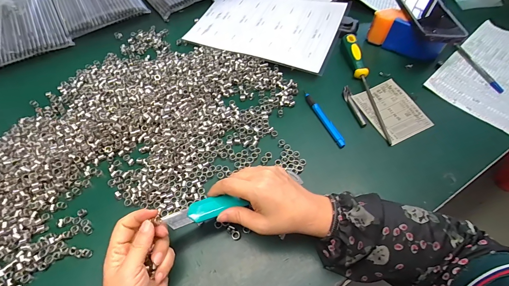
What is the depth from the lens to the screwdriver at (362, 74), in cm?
45.9
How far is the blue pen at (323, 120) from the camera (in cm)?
43.2
